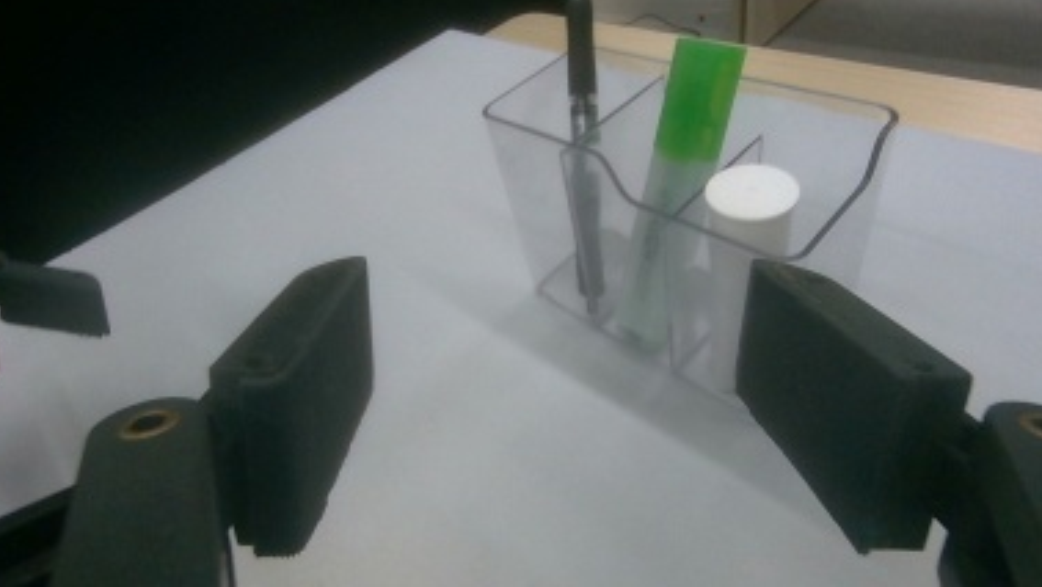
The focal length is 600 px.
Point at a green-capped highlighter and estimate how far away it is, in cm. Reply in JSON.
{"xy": [707, 59], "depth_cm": 20.6}
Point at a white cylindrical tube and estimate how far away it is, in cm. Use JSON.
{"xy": [751, 194], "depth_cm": 17.9}
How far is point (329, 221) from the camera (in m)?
0.384
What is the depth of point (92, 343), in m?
0.347
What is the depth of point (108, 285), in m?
0.387
